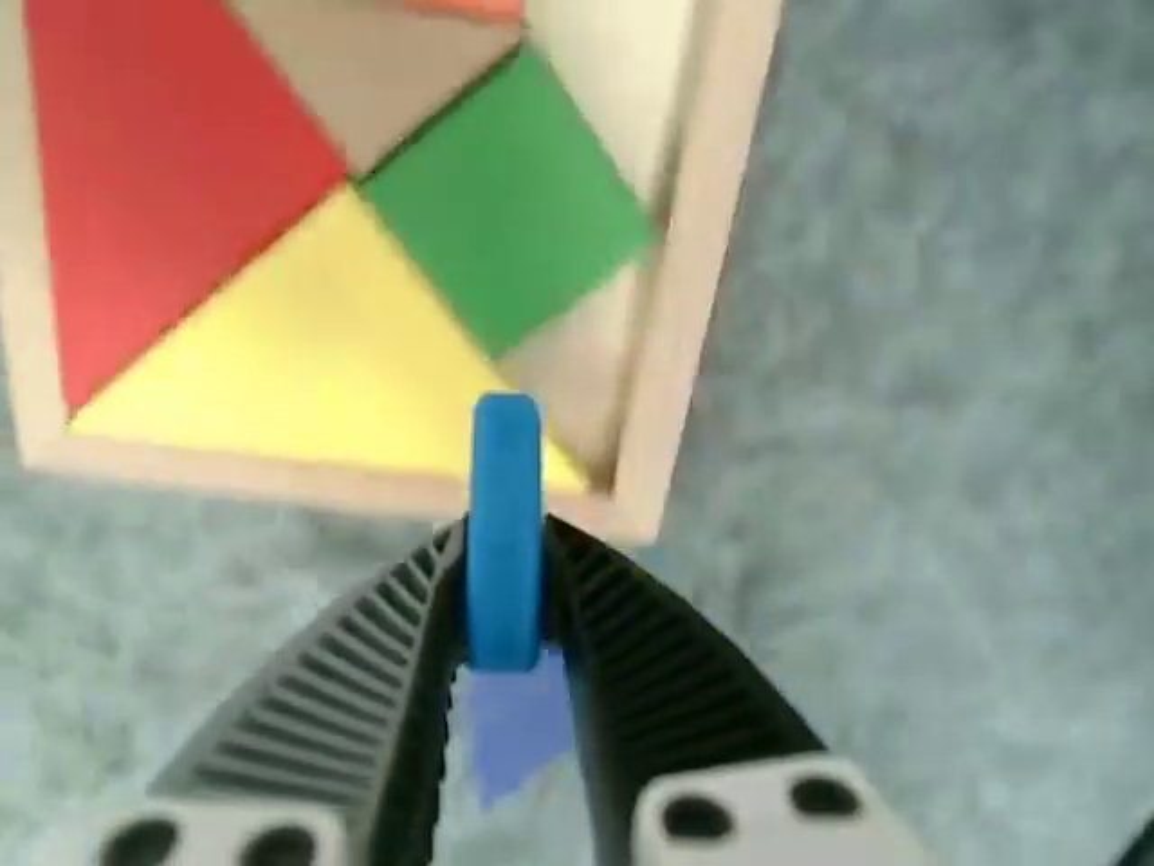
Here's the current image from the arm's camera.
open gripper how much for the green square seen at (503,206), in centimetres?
3.7cm.
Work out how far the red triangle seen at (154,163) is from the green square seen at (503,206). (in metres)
0.059m.
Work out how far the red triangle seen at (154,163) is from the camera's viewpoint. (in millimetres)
136mm.
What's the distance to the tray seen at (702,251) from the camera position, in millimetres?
141mm.
